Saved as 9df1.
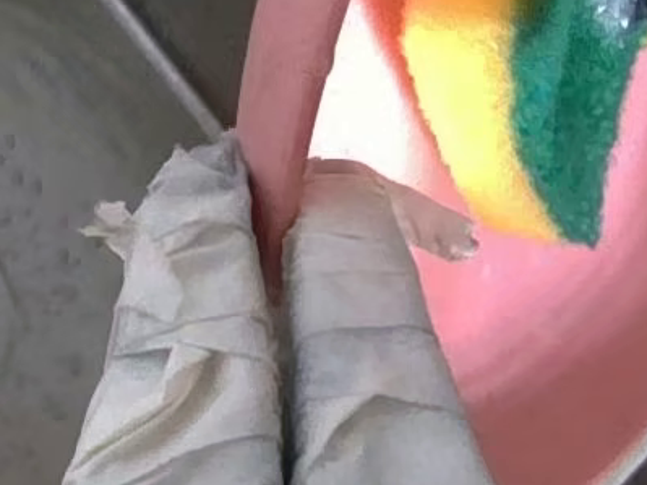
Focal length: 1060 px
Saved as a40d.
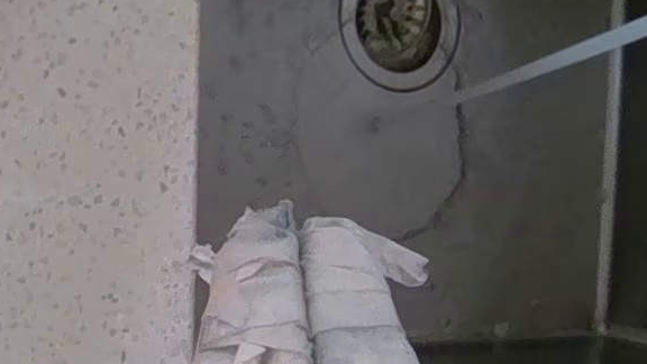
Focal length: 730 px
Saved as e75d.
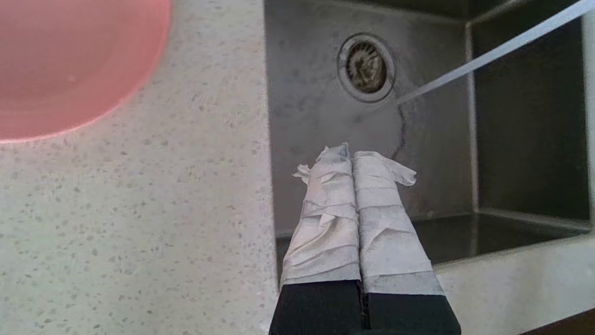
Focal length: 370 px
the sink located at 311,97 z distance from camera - 57.8 centimetres.
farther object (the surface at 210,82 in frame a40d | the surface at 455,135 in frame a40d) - The surface at 455,135 in frame a40d.
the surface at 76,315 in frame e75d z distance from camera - 25.3 centimetres.
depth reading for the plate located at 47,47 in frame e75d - 24.8 centimetres.
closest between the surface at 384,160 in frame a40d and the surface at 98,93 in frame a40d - The surface at 98,93 in frame a40d.
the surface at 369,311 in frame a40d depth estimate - 9.8 centimetres.
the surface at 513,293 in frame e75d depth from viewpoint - 42.4 centimetres.
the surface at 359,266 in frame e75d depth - 8.1 centimetres.
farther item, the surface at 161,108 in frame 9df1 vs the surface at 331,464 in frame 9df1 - The surface at 161,108 in frame 9df1.
